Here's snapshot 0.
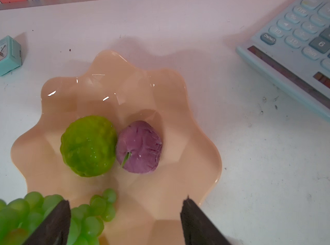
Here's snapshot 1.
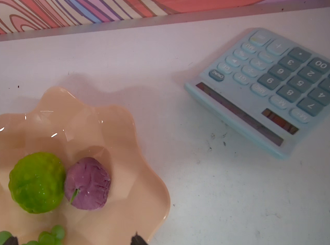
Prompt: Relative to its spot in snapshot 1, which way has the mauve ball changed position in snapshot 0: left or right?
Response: right

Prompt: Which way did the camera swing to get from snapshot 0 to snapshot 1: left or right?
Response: right

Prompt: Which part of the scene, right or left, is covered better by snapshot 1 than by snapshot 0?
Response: right

